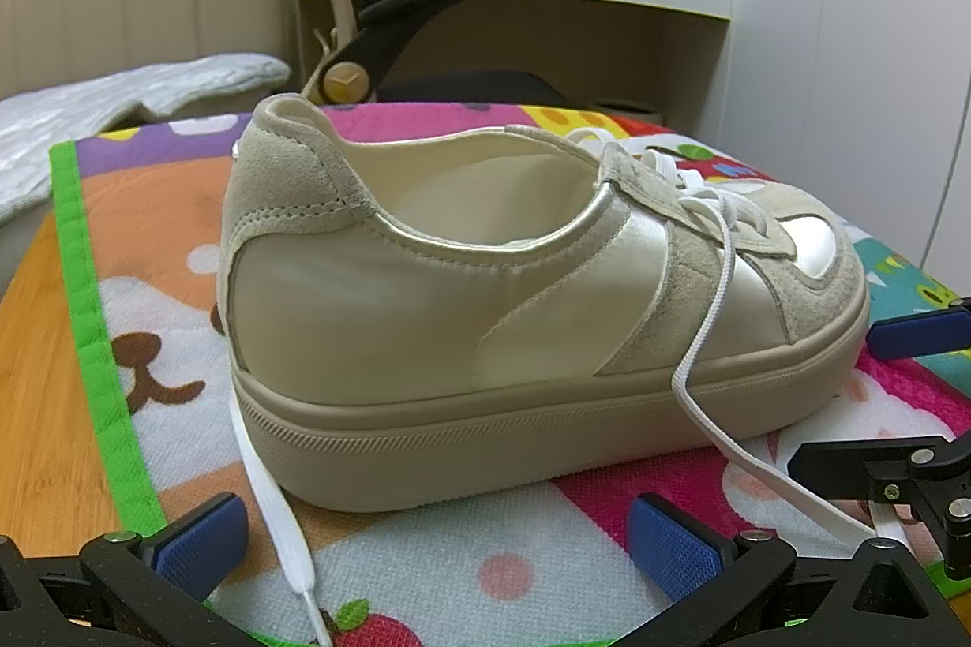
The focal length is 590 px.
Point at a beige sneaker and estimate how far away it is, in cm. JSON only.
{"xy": [514, 310], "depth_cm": 13.2}
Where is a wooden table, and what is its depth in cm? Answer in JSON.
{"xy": [1, 351], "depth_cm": 20.3}
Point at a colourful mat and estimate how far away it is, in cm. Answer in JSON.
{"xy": [435, 571], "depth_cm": 14.0}
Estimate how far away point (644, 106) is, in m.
1.435
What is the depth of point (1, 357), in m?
0.199
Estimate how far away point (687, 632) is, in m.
0.066
